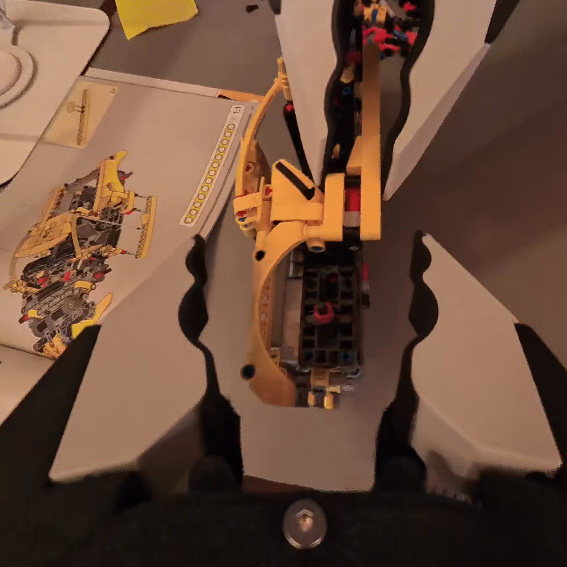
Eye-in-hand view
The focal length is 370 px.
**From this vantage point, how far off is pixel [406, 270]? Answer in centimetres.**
Around 25.9 cm.

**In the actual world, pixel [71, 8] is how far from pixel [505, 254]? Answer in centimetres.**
Looks like 49.6 cm.

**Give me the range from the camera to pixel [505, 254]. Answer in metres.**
I'd say 0.251 m.

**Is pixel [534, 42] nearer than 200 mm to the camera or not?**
no

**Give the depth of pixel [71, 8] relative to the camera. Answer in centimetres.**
Roughly 40.1 cm.

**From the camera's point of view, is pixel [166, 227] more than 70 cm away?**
no

